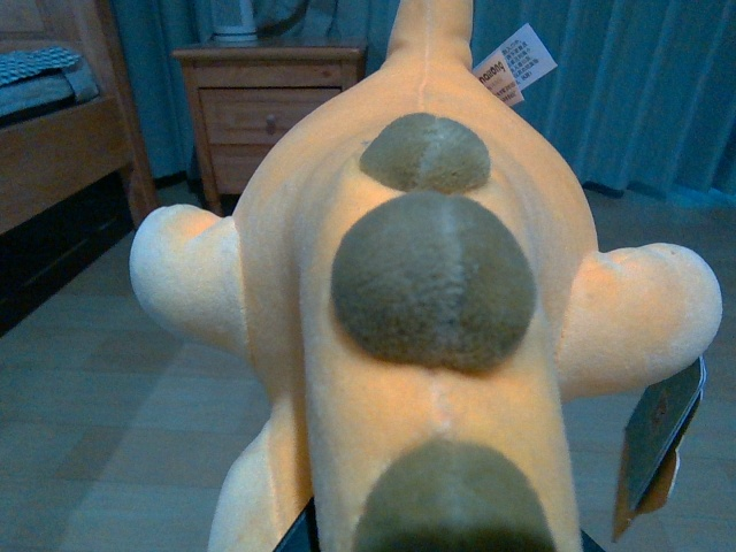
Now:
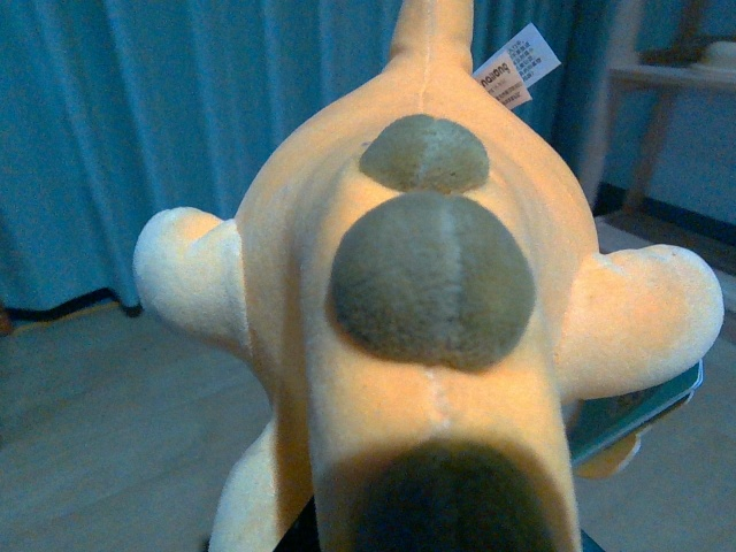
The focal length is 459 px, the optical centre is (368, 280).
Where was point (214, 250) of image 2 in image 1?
[208, 250]
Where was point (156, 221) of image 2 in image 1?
[154, 218]
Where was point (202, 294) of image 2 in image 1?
[197, 295]
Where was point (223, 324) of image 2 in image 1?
[221, 323]
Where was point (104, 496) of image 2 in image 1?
[103, 495]
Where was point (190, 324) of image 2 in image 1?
[184, 325]
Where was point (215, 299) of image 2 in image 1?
[209, 300]
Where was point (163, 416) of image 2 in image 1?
[163, 416]
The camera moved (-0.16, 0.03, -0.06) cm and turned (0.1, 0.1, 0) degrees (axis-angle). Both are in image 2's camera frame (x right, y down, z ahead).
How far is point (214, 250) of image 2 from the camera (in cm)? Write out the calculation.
Same point in image 1: (208, 250)
Lens distortion: small
Corrected for the turn = (208, 250) rotated by (-0.1, -0.1, 0) degrees = (207, 251)
Parallax in x = 207 - 214 = -7 px, too small to triangulate
Estimated depth ≈ 12.6 cm
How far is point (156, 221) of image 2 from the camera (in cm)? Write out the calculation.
Same point in image 1: (154, 218)
Lens distortion: small
Corrected for the turn = (154, 218) rotated by (-0.1, -0.1, 0) degrees = (153, 219)
Parallax in x = 153 - 156 = -3 px, too small to triangulate
Estimated depth ≈ 14.0 cm
